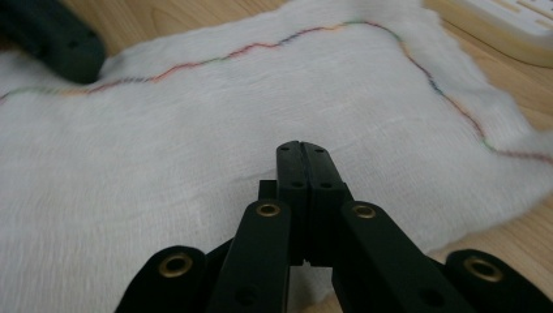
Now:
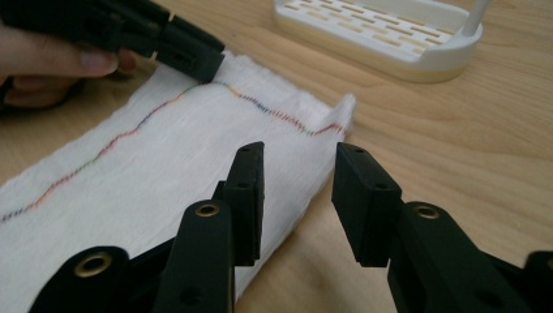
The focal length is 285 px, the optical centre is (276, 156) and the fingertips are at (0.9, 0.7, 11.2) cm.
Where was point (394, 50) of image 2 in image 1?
[513, 17]
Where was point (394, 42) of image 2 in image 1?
[512, 7]
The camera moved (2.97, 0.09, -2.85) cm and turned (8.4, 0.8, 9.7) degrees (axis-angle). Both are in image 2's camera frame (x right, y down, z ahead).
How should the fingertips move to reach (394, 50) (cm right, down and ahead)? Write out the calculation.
Match in image 1: (513, 17)
Lens distortion: small
With the camera's turn undone = (513, 17) rotated by (-8.4, -0.8, -9.7) degrees = (470, 33)
Shift in x = 470 - 394 = 76 px
Pixels from centre = 470 - 276 = 194 px
Depth = (focal length * move right - pixels from centre * move ahead) / shift = (285 * 2.97 - 194 * (-2.85)) / 76 = (846.45 - (-552.9)) / 76 = 1399.35 / 76 = 18.4 cm
Right of the camera = (x - centre x) * depth / focal length = (394 - 276) * 18.4 / 285 = 7.6 cm
Down from the camera = (y - centre y) * depth / focal length = (50 - 156) * 18.4 / 285 = -6.8 cm
From the fingertips = (right, down, depth) - fingertips = (7.6, -6.8, 18.4) - (0.9, 0.7, 11.2) = (6.7, -7.5, 7.2) cm
Would closing now pinch that exact spot? no
